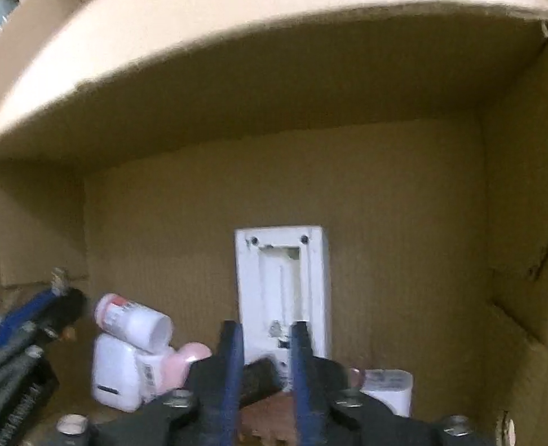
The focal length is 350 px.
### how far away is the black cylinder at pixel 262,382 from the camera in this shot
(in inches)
It's about 5.5in away.

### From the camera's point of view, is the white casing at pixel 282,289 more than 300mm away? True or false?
false

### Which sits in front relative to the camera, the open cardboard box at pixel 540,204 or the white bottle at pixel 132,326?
Pretty sure it's the open cardboard box.

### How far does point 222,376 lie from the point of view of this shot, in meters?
Depth: 0.089m.

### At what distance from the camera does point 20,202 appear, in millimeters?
The camera is 183mm from point 20,202.

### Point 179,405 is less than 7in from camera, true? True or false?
true

